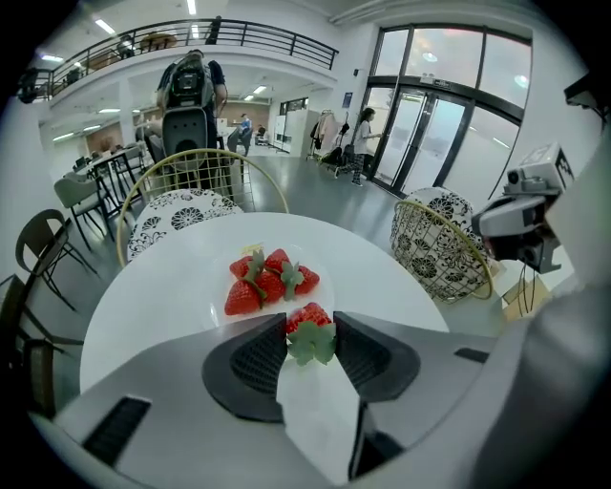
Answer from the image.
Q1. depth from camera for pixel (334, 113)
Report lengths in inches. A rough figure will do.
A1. 122 inches

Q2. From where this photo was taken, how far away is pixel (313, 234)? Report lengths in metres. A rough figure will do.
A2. 0.26 metres

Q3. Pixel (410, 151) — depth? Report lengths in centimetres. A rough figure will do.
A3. 241 centimetres

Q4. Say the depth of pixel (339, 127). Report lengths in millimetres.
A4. 3052 millimetres

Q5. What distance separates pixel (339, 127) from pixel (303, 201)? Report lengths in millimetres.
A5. 2804 millimetres

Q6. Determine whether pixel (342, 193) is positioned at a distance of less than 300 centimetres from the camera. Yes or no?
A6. yes

